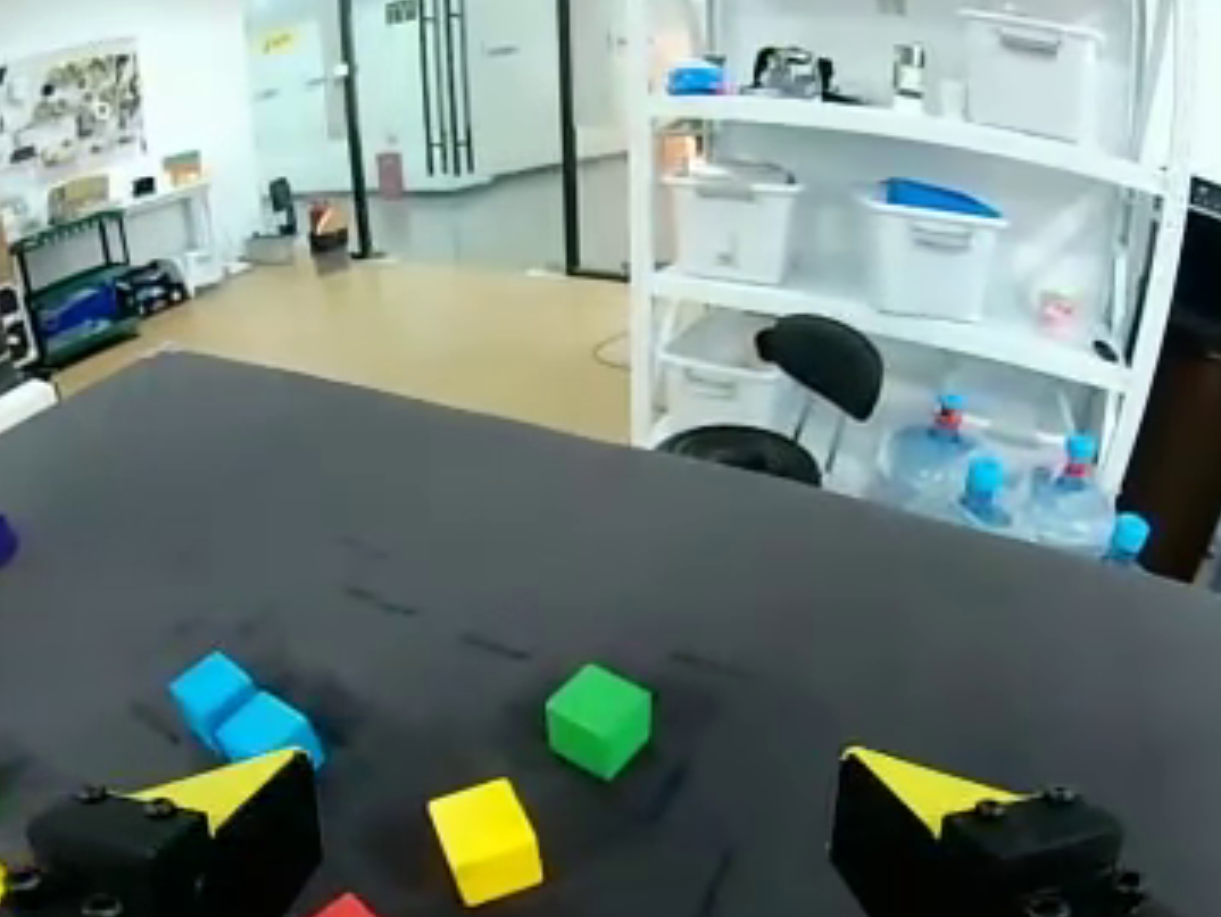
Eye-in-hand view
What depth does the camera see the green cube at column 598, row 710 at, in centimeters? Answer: 26.9 centimeters.
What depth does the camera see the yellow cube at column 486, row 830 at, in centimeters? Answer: 22.2 centimeters.
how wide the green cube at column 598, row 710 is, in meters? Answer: 0.039 meters.
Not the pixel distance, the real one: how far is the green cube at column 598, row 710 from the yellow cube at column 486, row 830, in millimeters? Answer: 67 millimeters.
